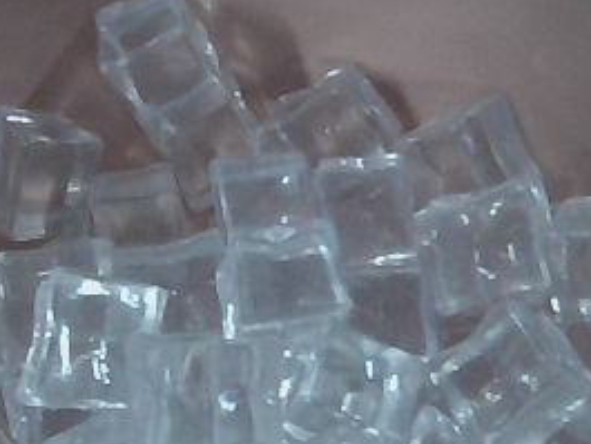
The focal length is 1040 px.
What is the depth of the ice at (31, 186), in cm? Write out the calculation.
Physical span ≈ 2.6 cm
Edges: (22, 239), (46, 111)
Span in the image = √((46 − 22)² + (239 − 111)²) = 130 px
Depth = focal length × physical span / span in the image = 1040 × 2.6 / 130 = 20.8 cm
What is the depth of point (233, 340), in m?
0.20
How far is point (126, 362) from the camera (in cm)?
19.2
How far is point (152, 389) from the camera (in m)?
0.19
